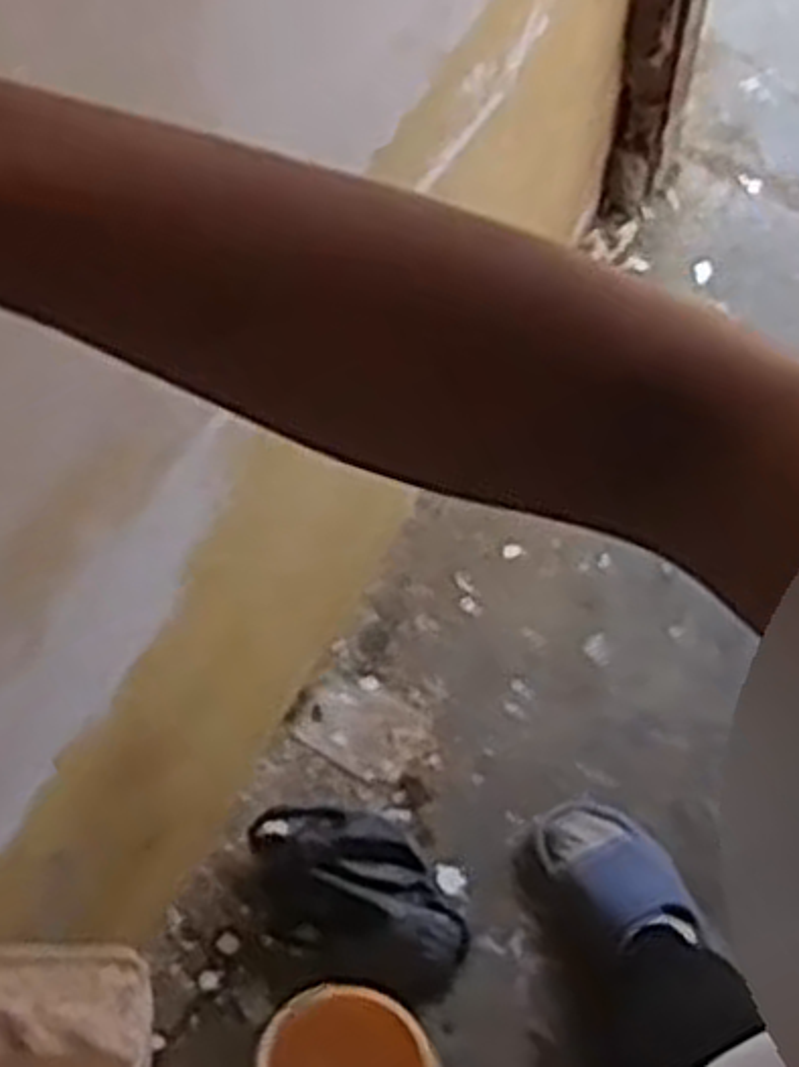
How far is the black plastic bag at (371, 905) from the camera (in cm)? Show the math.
Edges: (253, 905), (458, 906)
True span: about 21.2 cm
Span in the image = sqrt((458 - 253)^2 + (906 - 905)^2) = 205 px
Focal length: about 1540 px
Depth = focal length * true span / span in the image = 1540 * 21.2 / 205 = 159.3 cm
